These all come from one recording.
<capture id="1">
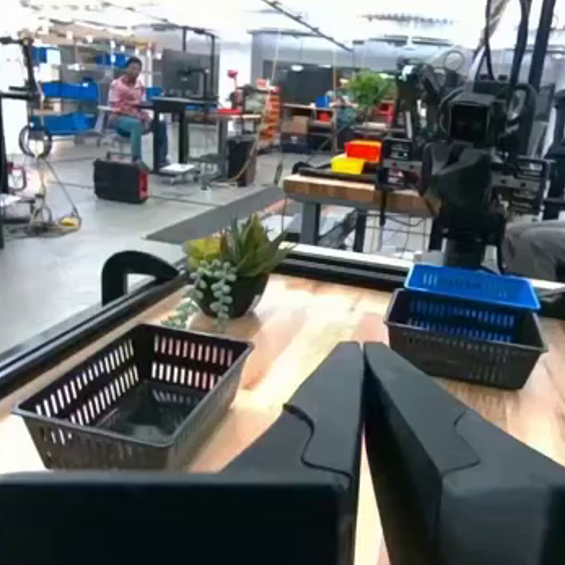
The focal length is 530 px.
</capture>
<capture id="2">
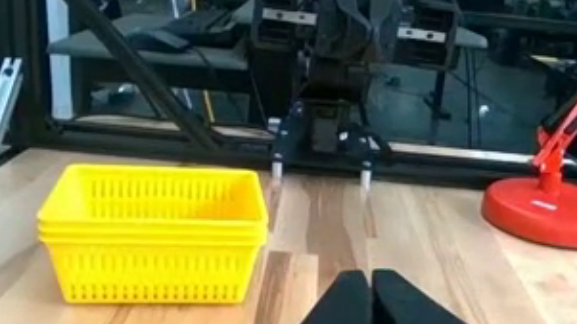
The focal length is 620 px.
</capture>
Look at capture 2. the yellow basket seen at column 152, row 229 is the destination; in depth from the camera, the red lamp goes closer
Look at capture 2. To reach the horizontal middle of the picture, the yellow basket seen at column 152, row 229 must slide right.
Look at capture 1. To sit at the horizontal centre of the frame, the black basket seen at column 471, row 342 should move left.
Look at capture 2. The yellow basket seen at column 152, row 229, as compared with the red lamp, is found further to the left in the image.
